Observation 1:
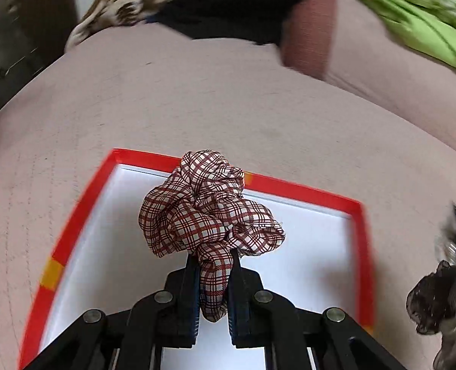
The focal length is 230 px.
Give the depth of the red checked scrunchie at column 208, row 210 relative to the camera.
112 mm
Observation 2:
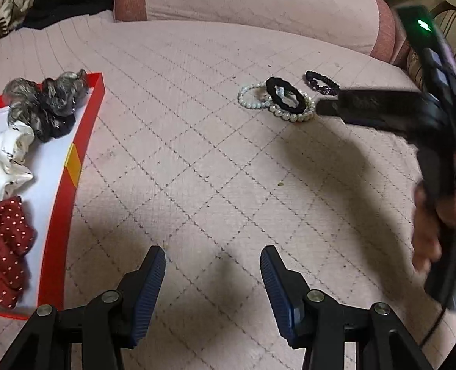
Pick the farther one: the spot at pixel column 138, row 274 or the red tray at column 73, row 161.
the red tray at column 73, row 161
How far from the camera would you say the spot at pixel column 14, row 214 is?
115 mm
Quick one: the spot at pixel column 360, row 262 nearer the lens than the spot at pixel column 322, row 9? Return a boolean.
true
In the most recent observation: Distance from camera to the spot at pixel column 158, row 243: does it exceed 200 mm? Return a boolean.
false
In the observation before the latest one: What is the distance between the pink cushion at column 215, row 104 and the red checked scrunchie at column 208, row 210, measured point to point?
241 mm
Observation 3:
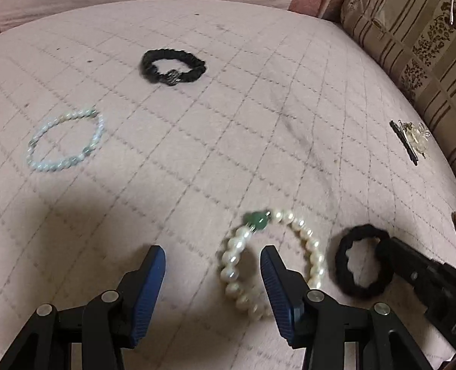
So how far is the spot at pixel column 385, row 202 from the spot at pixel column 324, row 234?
85 mm
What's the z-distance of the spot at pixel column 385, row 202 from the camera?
178 mm
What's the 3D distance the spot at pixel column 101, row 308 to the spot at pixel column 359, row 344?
93 mm
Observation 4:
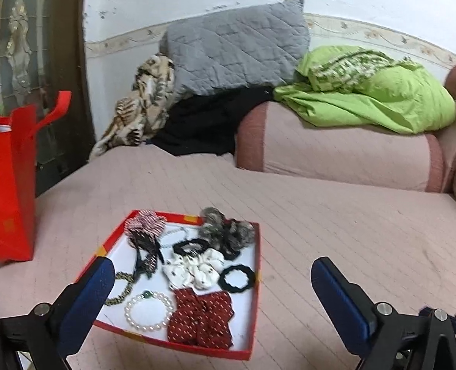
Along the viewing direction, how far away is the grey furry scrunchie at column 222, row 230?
387 mm
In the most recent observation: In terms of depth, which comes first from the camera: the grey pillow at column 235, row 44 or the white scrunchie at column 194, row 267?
the white scrunchie
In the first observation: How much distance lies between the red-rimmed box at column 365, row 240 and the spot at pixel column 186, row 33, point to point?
519 mm
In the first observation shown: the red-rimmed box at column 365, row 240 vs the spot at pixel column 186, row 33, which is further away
the spot at pixel column 186, row 33
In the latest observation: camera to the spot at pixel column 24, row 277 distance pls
281 mm
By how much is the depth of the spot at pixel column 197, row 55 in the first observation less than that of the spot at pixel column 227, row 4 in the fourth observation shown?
407 mm
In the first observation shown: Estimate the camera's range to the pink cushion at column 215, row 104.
317 mm
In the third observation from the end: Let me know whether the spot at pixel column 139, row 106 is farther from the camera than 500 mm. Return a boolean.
false
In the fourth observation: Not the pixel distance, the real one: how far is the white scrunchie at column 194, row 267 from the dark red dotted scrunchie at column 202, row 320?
88 mm
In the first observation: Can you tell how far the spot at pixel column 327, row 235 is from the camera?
209 mm
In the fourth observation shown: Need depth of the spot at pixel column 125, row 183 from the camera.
637 mm
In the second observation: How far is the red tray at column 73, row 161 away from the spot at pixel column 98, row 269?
89 mm
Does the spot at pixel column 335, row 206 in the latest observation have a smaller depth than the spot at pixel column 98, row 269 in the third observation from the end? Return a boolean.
false
